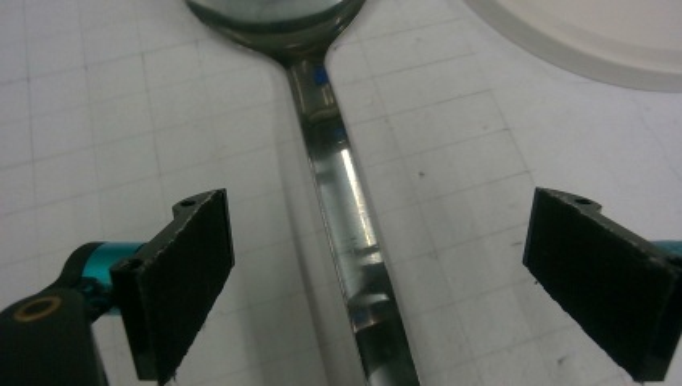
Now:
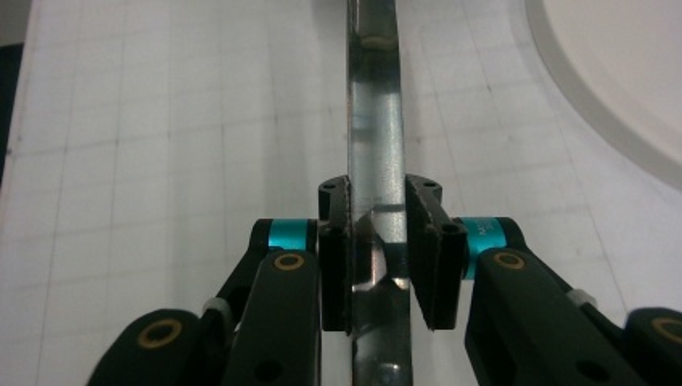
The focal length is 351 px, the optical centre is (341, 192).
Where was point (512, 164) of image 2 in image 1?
[422, 61]
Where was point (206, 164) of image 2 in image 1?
[129, 91]
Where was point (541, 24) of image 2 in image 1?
out of view
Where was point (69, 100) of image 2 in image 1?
out of view
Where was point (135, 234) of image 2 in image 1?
[60, 164]
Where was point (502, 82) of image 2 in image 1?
out of view
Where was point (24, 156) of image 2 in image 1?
out of view
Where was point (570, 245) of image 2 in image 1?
[478, 123]
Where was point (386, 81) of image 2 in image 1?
moved
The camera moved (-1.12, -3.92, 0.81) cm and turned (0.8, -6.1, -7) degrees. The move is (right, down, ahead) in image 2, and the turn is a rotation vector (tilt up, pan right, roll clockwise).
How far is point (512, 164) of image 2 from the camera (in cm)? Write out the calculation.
Match in image 1: (422, 61)
Lens distortion: small
Corrected for the turn = (422, 61) rotated by (-0.8, 6.1, 7) degrees = (478, 76)
Disparity in y = 76 - 164 = -88 px
Pixels from centre = 76 - 192 = -116 px
Depth = (focal length × move down - pixels from centre × move ahead) / disparity = (351 × (-3.92) - (-116) × 0.81) / (-88) = (-1375.92 - (-93.96)) / (-88) = -1281.96 / (-88) = 14.6 cm
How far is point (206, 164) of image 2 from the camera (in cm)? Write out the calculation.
Match in image 1: (129, 91)
Lens distortion: small
Corrected for the turn = (129, 91) rotated by (-0.8, 6.1, 7) degrees = (190, 80)
Disparity in y = 80 - 164 = -84 px
Pixels from centre = 80 - 192 = -112 px
Depth = (focal length × move down - pixels from centre × move ahead) / disparity = (351 × (-3.92) - (-112) × 0.81) / (-84) = (-1375.92 - (-90.72)) / (-84) = -1285.2 / (-84) = 15.3 cm
